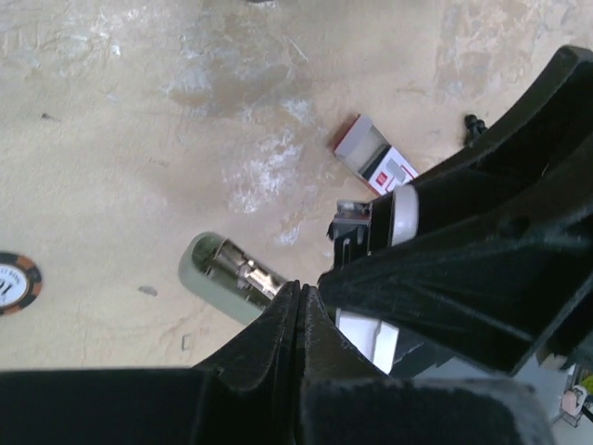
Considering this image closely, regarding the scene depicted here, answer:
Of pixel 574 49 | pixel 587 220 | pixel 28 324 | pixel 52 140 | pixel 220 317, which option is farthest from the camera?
pixel 220 317

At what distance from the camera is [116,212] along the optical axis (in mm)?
255

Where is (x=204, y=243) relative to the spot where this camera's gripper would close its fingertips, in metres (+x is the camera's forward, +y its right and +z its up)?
(0.036, -0.043, 0.016)

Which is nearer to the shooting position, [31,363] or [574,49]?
[574,49]

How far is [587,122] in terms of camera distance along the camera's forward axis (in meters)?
0.130

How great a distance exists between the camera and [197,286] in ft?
0.600

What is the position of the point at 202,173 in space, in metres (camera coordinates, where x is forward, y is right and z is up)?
(0.273, -0.062, 0.033)

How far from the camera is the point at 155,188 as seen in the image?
10.28 inches

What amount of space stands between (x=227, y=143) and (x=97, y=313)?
143mm

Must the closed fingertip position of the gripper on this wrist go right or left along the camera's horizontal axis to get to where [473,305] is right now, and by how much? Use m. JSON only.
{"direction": "right", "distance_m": 0.062}

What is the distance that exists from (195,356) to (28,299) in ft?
0.416

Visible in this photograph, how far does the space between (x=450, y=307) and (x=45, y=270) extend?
0.761 ft

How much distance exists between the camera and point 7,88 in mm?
208

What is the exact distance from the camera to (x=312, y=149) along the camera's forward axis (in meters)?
0.308

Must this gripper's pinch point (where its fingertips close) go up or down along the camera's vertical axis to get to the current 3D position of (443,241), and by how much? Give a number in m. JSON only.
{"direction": "up", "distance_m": 0.019}

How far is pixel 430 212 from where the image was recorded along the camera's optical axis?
0.500 feet

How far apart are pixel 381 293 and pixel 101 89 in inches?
7.46

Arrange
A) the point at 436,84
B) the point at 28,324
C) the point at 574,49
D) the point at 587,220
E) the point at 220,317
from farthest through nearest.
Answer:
the point at 436,84 > the point at 220,317 > the point at 28,324 > the point at 574,49 > the point at 587,220

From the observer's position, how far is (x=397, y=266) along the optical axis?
14.0 centimetres

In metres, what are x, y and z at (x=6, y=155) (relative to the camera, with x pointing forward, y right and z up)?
(0.218, -0.152, 0.035)

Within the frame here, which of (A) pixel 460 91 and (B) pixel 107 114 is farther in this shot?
(A) pixel 460 91

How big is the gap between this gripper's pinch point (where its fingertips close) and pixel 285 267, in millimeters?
189

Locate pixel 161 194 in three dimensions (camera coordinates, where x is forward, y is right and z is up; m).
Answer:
(0.265, -0.087, 0.018)

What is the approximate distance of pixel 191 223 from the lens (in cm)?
28.2

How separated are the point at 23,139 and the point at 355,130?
0.210 meters

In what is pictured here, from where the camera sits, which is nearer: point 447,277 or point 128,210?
point 447,277
